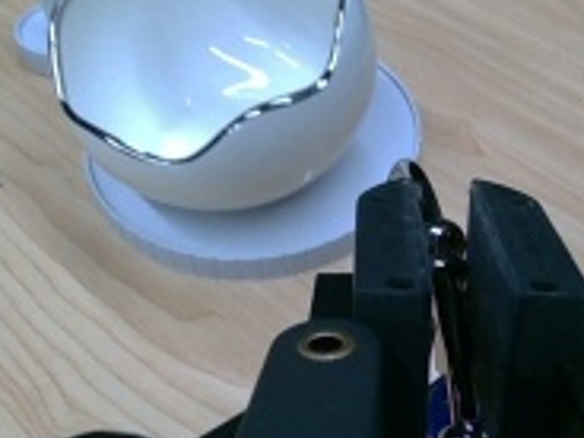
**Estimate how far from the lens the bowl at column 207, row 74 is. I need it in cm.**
34.5 cm

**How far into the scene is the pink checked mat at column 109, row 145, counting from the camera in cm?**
I don't see a pink checked mat.

